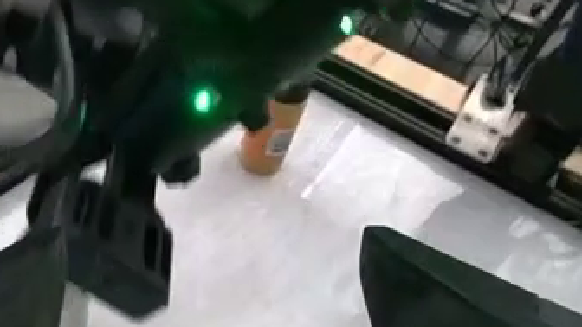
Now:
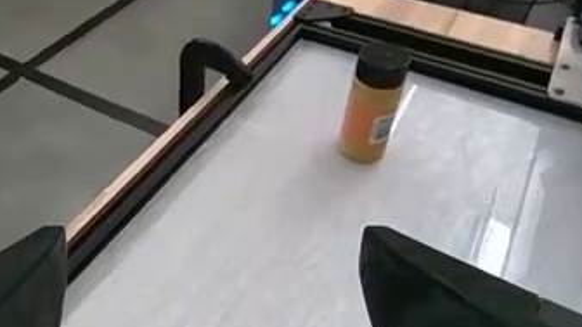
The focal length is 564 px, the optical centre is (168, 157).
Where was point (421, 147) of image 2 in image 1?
[317, 168]
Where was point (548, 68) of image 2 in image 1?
[452, 116]
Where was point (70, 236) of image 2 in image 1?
out of view
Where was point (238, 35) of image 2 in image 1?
hidden
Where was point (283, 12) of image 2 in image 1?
hidden
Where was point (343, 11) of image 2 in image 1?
hidden
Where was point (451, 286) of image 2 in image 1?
on the gripper
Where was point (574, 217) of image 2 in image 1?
hidden
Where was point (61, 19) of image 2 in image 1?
out of view
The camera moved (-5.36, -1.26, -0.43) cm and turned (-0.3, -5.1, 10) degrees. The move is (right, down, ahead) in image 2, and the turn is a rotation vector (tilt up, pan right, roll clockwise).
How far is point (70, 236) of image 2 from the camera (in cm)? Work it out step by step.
Same point in image 1: out of view, so can't triangulate
Estimated depth ≈ 48.5 cm
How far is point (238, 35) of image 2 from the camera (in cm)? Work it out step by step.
Same point in image 1: hidden, so can't triangulate
Estimated depth ≈ 241.8 cm
